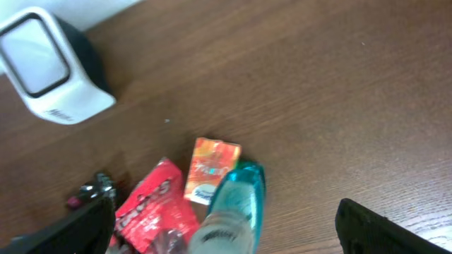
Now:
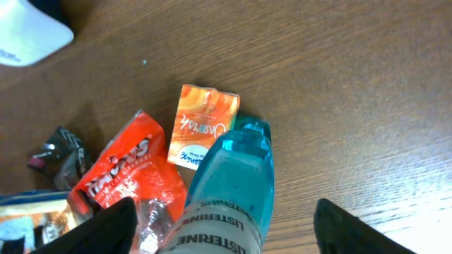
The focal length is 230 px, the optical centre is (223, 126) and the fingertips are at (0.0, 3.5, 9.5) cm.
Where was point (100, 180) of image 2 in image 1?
[128, 216]
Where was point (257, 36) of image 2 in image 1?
[251, 101]
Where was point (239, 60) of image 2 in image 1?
[239, 118]
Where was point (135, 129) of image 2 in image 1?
[159, 172]
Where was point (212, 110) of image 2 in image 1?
[219, 157]
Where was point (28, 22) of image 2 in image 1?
[83, 93]
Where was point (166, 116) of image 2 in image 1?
[182, 161]
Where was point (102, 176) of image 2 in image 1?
[129, 212]
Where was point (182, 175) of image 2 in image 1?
[195, 210]
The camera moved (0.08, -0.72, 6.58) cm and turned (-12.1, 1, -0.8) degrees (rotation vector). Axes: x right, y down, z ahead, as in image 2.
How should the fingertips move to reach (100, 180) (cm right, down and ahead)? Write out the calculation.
In image 1: (128, 216)
Lens distortion: small
With the camera's turn undone = (128, 216) rotated by (12.1, -1, 0.8) degrees = (128, 163)
Disparity in x = 128 − 100 = 28 px
Pixels from centre = 128 − 223 = -95 px
Depth = (focal length × move right − pixels from centre × move ahead) ÷ disparity = (230 × 0.08 − (-95) × 6.58) ÷ 28 = (18.4 − (-625.1)) ÷ 28 = 643.5 ÷ 28 = 23.0 cm
Right of the camera ≈ -12.5 cm
Down from the camera ≈ 5.5 cm
From the fingertips = (right, down, depth) − fingertips = (-12.5, 5.5, 23.0) − (0.0, 3.5, 9.5) = (-12.5, 2.0, 13.5) cm
Between the fingers? no
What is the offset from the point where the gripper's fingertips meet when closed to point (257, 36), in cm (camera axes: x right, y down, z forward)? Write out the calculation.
In image 1: (251, 101)
Lens distortion: small, but the point shifts too little to triangulate reliably
Depth ≈ 21.7 cm
Right of the camera = (x − centre x) × depth ÷ focal length = (257 − 223) × 21.7 ÷ 230 = 3.2 cm
Down from the camera = (y − centre y) × depth ÷ focal length = (36 − 126) × 21.7 ÷ 230 = -8.5 cm
From the fingertips = (right, down, depth) − fingertips = (3.2, -8.5, 21.7) − (0.0, 3.5, 9.5) = (3.2, -12.0, 12.2) cm
Between the fingers? no
